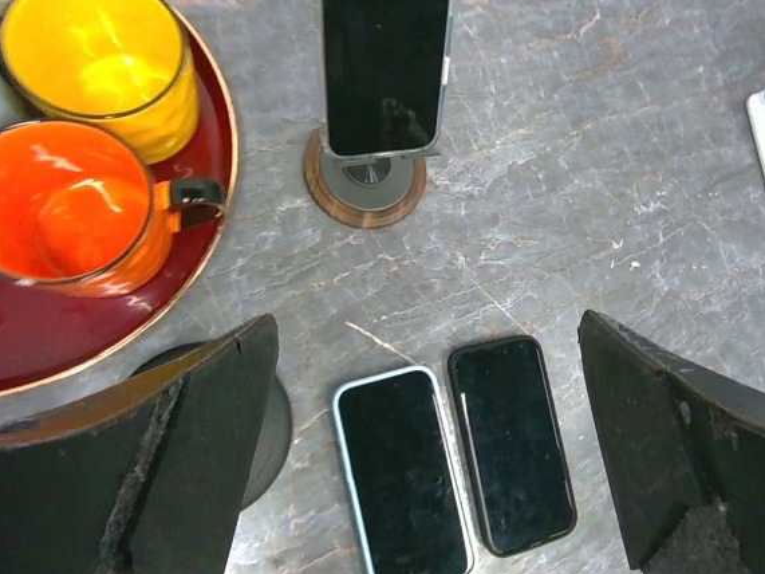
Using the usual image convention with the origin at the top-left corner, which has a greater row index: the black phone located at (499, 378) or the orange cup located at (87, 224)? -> the black phone
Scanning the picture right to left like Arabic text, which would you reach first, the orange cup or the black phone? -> the black phone
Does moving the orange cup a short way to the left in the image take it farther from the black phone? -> yes
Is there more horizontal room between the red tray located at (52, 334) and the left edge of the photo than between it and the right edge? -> no
